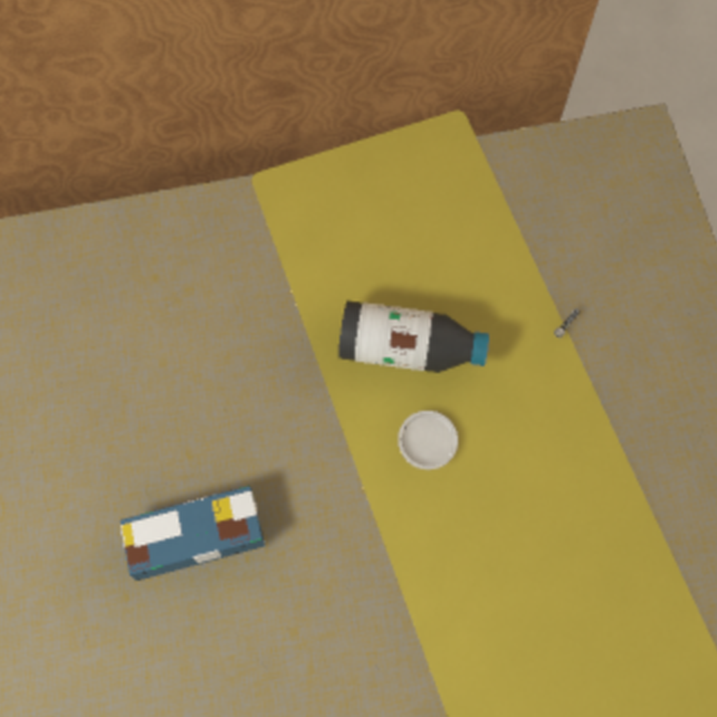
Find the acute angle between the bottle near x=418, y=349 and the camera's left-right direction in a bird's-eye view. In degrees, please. 9°
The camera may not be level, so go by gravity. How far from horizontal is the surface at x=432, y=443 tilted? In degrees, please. 0°
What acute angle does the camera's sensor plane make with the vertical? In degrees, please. 71°
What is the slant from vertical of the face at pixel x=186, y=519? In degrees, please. 90°
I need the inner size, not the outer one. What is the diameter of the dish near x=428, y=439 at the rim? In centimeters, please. 4.8 centimeters
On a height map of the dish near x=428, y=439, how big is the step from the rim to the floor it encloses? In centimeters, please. 0.6 centimeters
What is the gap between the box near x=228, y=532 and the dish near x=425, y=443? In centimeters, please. 13.5 centimeters
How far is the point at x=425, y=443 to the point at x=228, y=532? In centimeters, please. 19.1 centimeters
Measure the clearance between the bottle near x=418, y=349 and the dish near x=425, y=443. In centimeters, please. 3.5 centimeters
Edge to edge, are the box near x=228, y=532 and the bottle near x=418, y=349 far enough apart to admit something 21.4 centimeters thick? no
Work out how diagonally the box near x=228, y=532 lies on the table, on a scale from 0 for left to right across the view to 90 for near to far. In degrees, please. 15°
